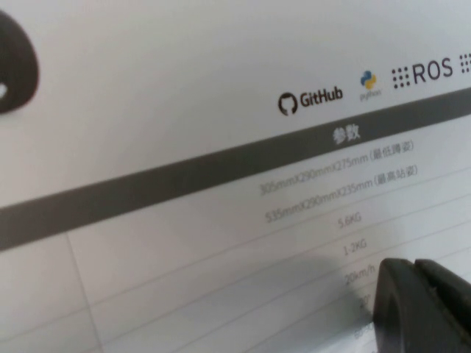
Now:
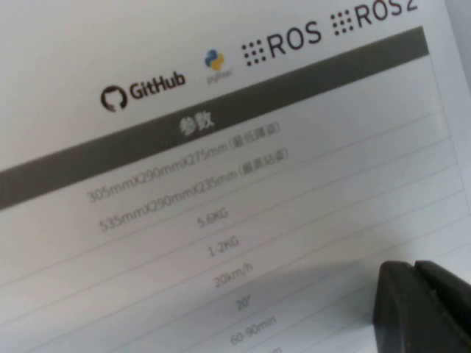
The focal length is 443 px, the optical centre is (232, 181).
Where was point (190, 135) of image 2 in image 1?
[340, 144]
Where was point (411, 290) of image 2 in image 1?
on the gripper
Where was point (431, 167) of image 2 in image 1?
out of view
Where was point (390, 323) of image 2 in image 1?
on the gripper
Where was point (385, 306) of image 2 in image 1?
on the gripper
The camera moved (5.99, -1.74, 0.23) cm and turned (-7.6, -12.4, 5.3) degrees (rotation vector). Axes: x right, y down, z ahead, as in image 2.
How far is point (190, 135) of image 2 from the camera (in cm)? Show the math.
In image 1: (340, 144)
Lens distortion: small
With the camera's turn undone = (340, 144) rotated by (7.6, 12.4, -5.3) degrees = (446, 62)
Shift in x = 446 - 190 = 256 px
Pixels from centre = 446 - 232 = 214 px
Depth = (focal length · move right - pixels from centre · move ahead) / shift = (443 · 5.99 - 214 · 0.23) / 256 = (2653.57 - 49.22) / 256 = 2604.35 / 256 = 10.2 cm
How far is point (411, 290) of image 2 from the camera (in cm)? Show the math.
In image 1: it moves with the camera, so can't triangulate
Estimated depth ≈ 9.3 cm
